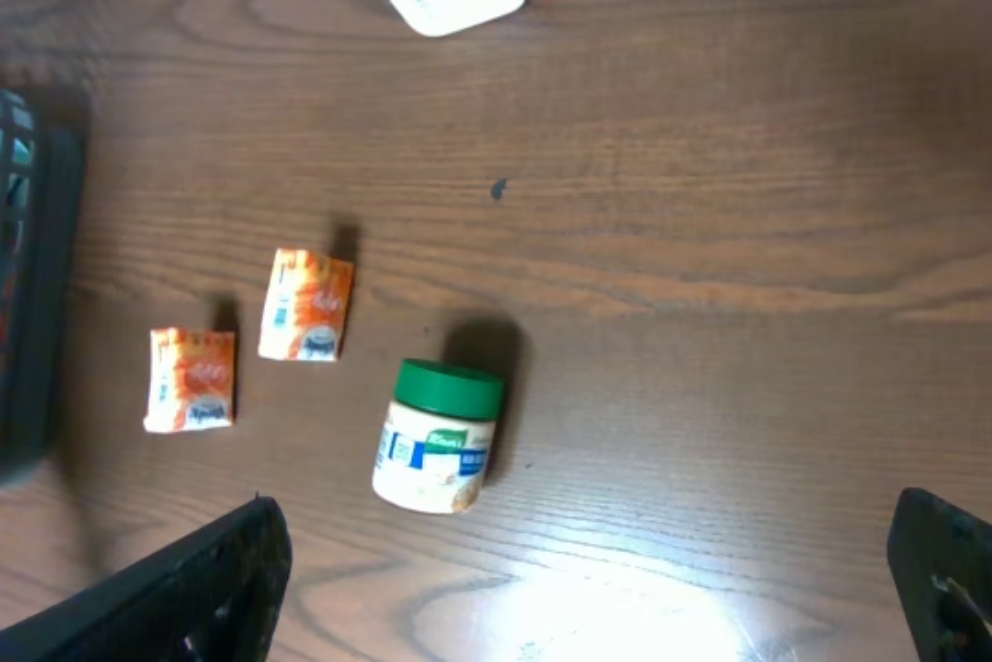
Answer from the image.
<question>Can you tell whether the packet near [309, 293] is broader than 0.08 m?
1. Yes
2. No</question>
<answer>2.</answer>
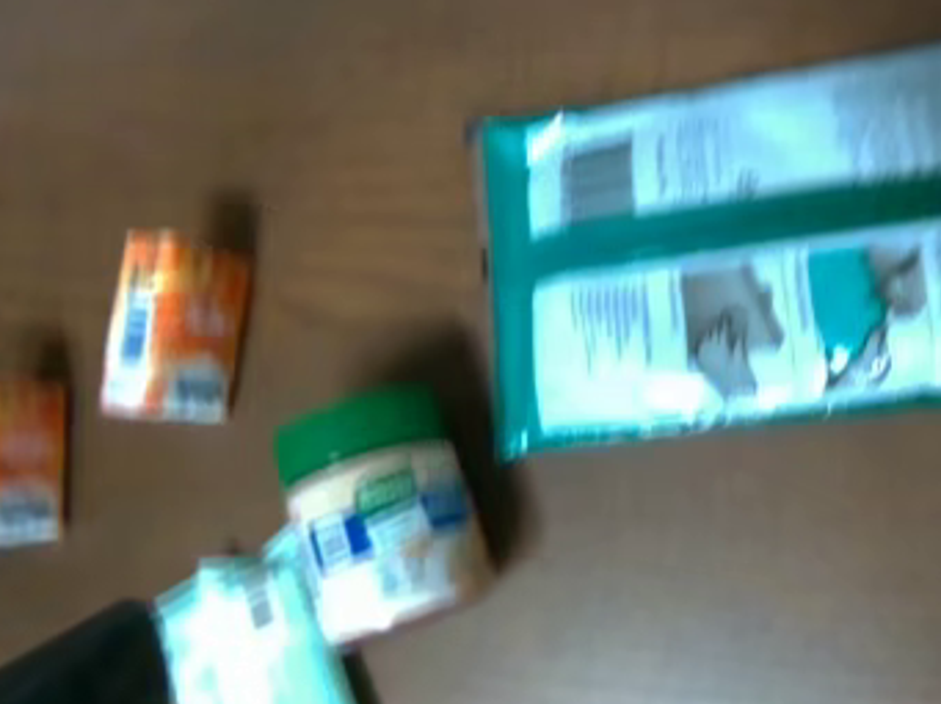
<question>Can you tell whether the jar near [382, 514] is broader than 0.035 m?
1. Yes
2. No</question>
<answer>1.</answer>
